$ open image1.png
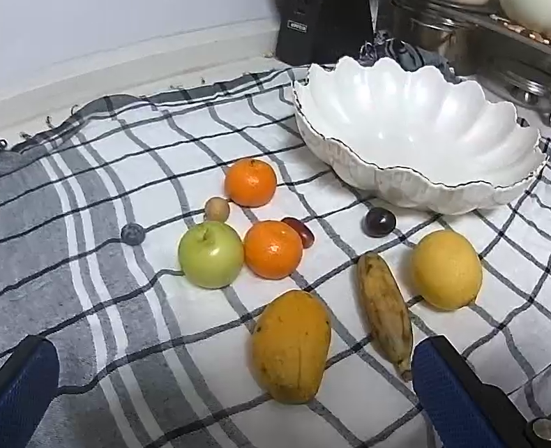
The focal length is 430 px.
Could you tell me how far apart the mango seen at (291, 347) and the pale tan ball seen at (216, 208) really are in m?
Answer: 0.159
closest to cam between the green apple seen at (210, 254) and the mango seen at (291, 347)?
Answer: mango
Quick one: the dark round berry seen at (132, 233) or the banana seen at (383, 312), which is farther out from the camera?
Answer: dark round berry
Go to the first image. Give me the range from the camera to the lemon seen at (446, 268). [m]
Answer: 0.294
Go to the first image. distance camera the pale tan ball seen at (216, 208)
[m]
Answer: 0.371
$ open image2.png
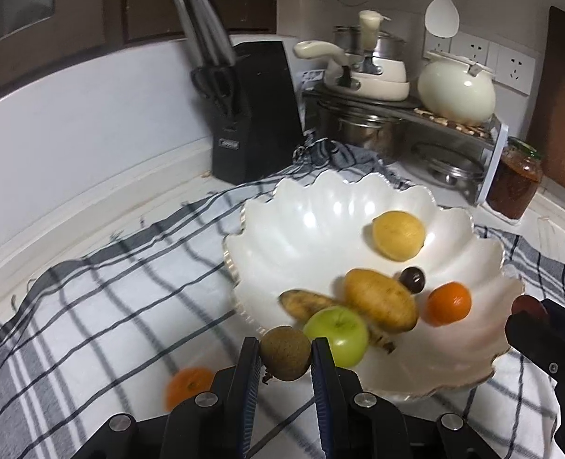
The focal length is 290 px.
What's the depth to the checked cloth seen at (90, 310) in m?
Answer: 0.260
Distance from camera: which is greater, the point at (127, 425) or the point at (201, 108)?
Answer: point at (201, 108)
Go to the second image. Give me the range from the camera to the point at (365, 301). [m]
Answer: 0.231
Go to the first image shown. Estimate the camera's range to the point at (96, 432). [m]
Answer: 0.226
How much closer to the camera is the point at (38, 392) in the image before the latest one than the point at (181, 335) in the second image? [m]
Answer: 0.157
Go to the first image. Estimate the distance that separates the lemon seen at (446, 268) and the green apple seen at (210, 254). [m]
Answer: 0.171
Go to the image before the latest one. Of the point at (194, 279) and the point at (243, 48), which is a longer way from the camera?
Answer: point at (243, 48)
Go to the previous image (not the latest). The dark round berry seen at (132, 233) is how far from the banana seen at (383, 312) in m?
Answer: 0.212
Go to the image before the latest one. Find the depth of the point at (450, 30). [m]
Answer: 0.658
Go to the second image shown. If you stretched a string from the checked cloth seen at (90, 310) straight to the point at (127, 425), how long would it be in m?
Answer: 0.270
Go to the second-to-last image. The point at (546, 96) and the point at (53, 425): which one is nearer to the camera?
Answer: point at (53, 425)
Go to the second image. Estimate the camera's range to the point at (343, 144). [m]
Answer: 0.532
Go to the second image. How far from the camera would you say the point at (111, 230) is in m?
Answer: 0.377
